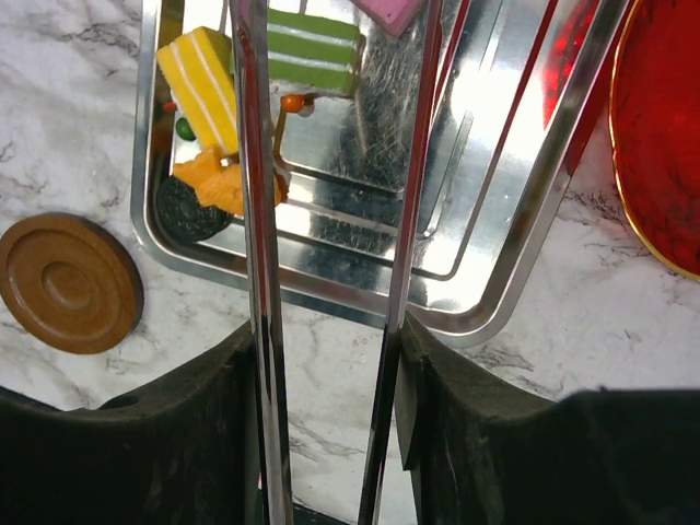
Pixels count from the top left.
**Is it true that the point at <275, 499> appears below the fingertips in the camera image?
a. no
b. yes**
b. yes

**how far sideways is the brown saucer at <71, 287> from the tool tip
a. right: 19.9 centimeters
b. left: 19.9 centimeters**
b. left: 19.9 centimeters

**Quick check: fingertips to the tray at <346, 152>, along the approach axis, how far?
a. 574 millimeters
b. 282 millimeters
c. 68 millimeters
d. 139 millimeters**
d. 139 millimeters

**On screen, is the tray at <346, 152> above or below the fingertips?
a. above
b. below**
a. above

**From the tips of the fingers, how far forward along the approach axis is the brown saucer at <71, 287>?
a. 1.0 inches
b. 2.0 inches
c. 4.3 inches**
c. 4.3 inches

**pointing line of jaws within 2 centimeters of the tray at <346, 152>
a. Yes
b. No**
b. No

